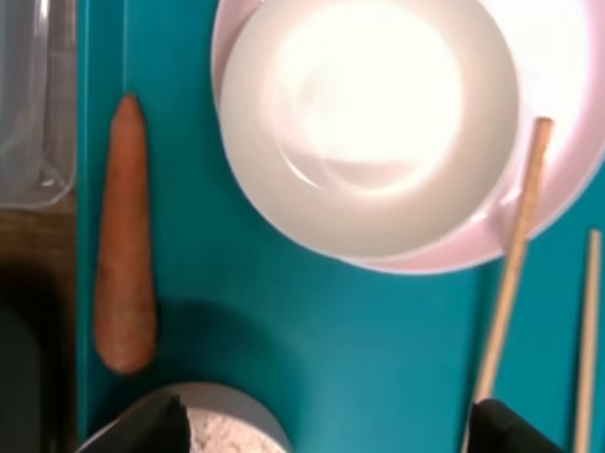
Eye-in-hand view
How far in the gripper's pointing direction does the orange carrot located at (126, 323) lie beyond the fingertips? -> 0.142 m
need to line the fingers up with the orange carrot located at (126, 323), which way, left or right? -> left
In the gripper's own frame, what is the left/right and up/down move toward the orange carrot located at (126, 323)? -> left: 0.093 m and down: 0.084 m
